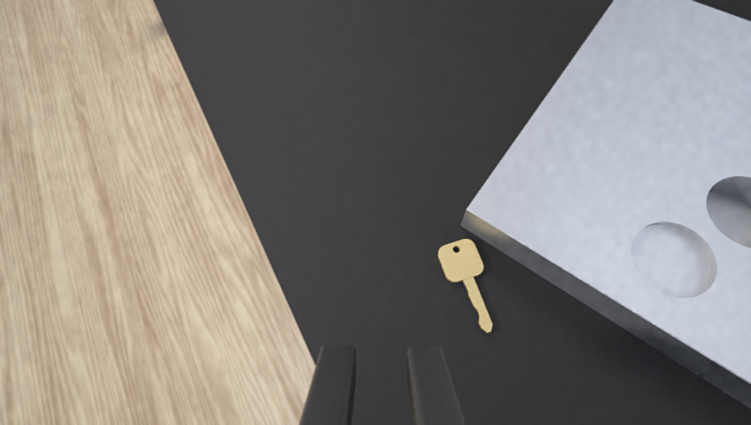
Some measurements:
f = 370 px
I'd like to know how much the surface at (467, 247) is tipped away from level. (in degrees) 0 deg
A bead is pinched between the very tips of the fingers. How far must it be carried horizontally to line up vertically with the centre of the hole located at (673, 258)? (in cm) 14 centimeters
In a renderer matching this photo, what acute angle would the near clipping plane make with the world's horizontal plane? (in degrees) 21 deg
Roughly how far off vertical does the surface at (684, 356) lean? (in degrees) 0 deg
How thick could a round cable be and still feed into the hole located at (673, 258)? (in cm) 4 centimeters
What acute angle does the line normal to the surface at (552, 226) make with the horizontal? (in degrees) 90 deg
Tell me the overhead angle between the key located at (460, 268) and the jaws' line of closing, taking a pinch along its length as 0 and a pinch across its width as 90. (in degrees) 73 deg
